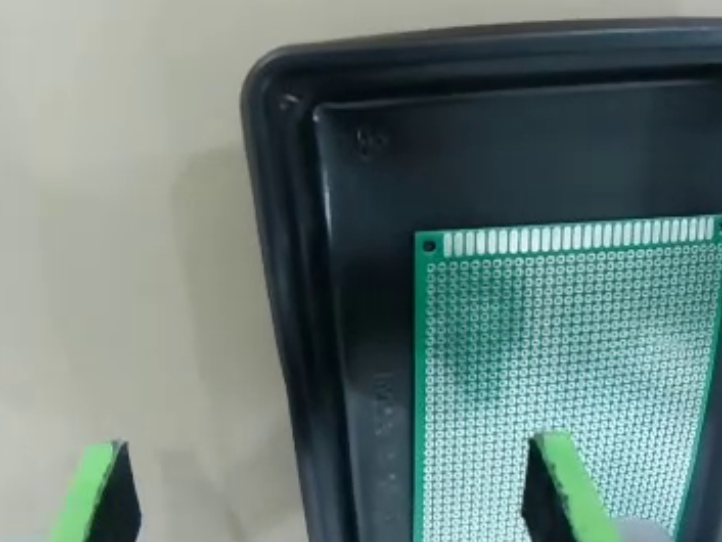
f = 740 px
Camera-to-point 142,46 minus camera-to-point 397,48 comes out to 0.023 meters.
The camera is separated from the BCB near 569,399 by 0.179 meters.
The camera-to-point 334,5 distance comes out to 0.143 meters.
